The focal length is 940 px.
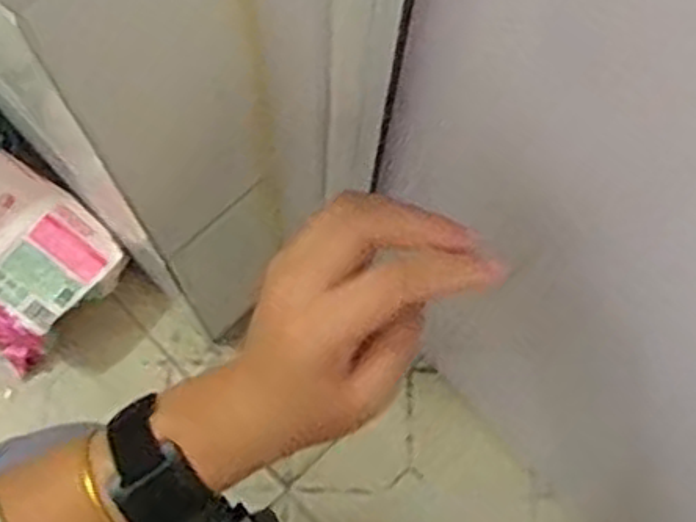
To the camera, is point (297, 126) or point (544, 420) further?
point (544, 420)

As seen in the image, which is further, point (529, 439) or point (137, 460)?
point (529, 439)

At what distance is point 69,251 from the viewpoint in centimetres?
79.7

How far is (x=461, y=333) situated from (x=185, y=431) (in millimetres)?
471

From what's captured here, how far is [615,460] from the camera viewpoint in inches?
31.93

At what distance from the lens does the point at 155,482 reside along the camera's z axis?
420 millimetres

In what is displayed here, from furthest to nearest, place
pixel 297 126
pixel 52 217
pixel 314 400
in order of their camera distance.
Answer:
pixel 52 217 > pixel 297 126 > pixel 314 400

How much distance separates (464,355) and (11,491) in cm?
50.5

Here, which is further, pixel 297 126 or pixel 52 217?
pixel 52 217

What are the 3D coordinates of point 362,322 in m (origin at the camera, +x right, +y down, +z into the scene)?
(0.006, 0.024, 0.373)

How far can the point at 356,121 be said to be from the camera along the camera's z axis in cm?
45.0

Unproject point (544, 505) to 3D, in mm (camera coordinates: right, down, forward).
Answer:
(169, 210, 823)

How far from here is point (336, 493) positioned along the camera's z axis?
83.3cm

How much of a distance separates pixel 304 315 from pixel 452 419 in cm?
50.3

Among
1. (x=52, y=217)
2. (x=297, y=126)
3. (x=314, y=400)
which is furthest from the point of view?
(x=52, y=217)

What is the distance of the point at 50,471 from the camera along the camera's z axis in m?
0.429

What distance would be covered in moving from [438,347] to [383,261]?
50.2cm

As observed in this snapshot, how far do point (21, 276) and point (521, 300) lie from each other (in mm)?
434

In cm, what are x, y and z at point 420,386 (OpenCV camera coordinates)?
(6.6, 11.3, 85.9)

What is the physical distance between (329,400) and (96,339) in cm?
52.6

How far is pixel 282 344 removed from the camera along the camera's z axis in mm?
386

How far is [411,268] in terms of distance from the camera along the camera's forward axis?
370 mm

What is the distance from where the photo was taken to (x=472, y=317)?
85.1 centimetres
